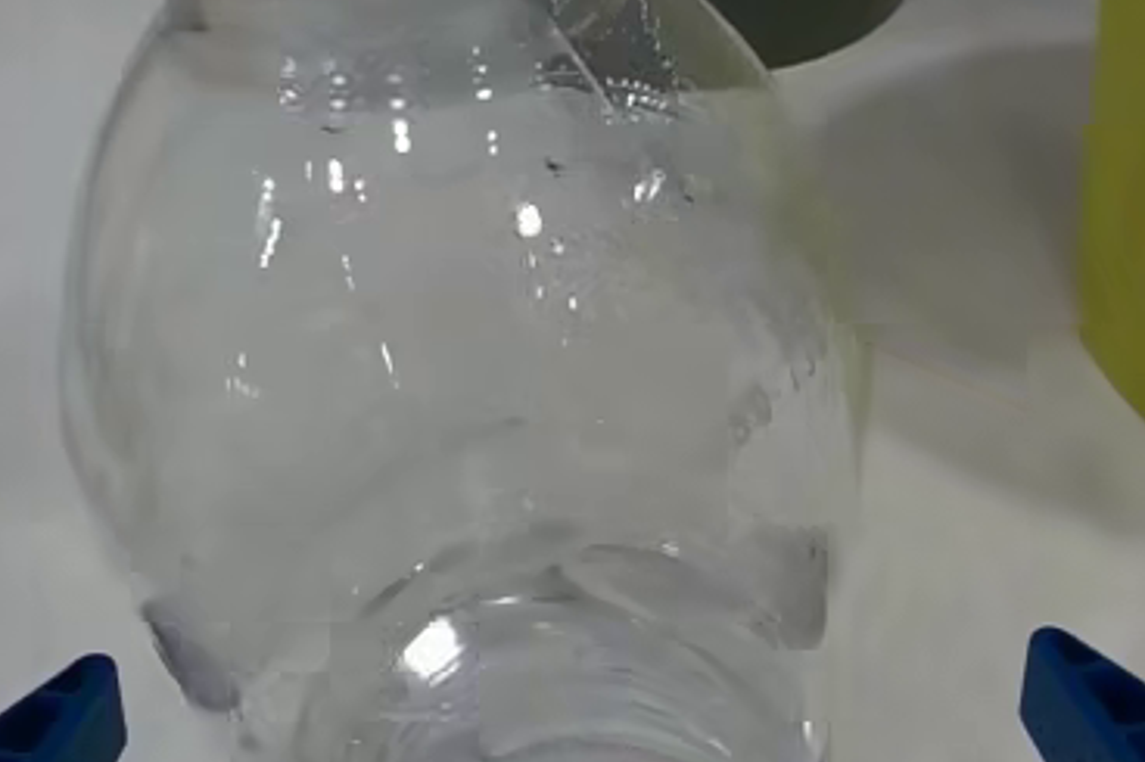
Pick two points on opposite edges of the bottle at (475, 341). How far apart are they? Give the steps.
True size: about 21.6 cm
Edges: (72, 453), (818, 246)
Apparent size = sqrt((818 - 72)^2 + (453 - 246)^2) = 774 px
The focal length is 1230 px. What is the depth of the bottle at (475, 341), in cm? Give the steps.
Depth = focal length * true size / apparent size = 1230 * 21.6 / 774 = 34.3 cm
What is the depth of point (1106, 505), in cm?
27.5
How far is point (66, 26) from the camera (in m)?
0.53
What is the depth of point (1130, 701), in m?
0.13
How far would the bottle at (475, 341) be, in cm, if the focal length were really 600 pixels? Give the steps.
Depth = focal length * true size / apparent size = 600 * 21.6 / 774 = 16.7 cm
